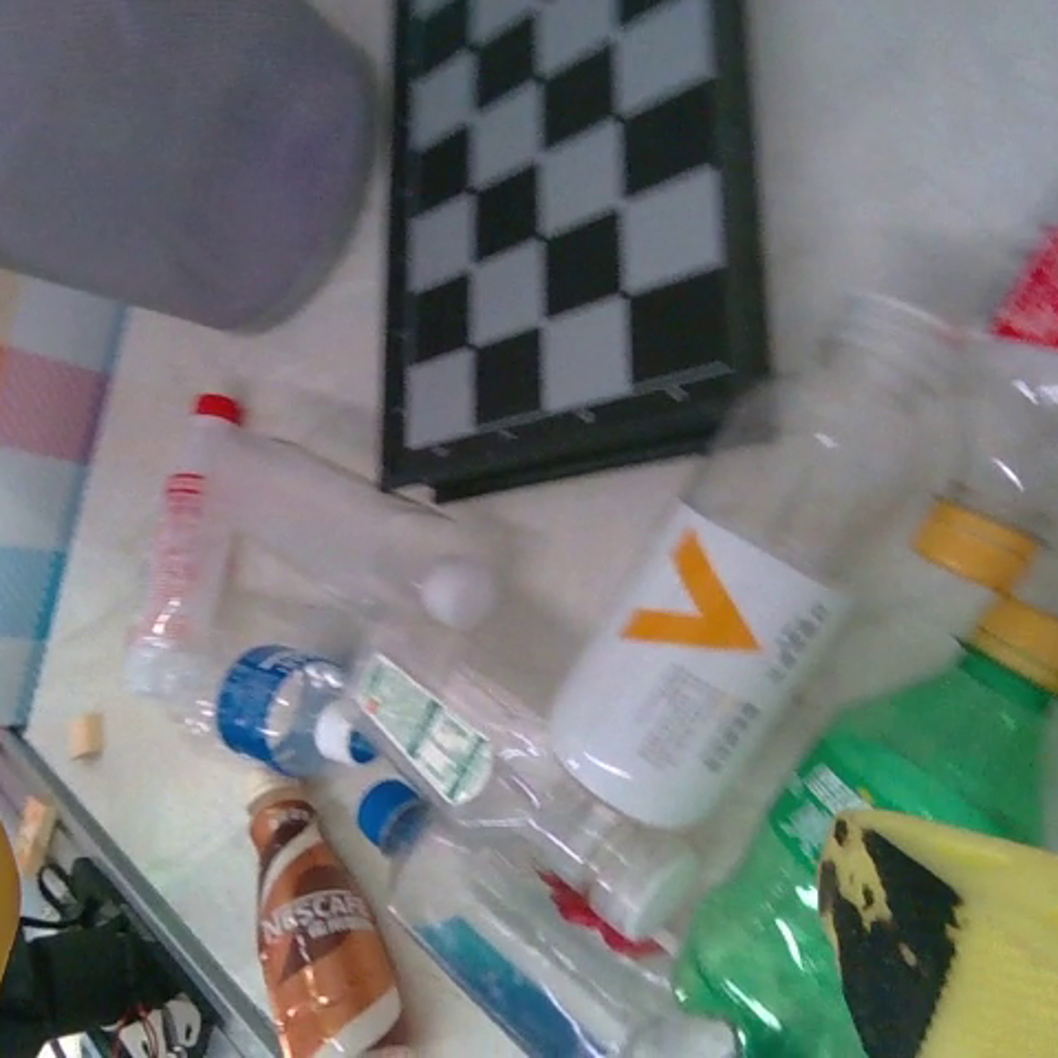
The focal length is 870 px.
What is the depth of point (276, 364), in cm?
57.9
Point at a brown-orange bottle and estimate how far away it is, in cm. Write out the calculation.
Pixel: (336, 1003)
Opposite edges: (259, 927), (367, 902)
Size in the image = sqrt((367 - 259)**2 + (927 - 902)**2) = 111 px
Physical size ~ 5.3 cm
Depth = focal length * physical size / size in the image = 870 * 5.3 / 111 = 41.5 cm
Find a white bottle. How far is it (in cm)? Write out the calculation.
Pixel: (184, 567)
Opposite edges: (159, 695), (222, 395)
Size in the image = sqrt((222 - 159)**2 + (695 - 395)**2) = 307 px
Physical size ~ 20.0 cm
Depth = focal length * physical size / size in the image = 870 * 20.0 / 307 = 56.7 cm
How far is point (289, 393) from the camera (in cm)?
56.4
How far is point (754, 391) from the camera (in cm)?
28.8
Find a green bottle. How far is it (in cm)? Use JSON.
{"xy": [944, 750], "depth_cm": 23.6}
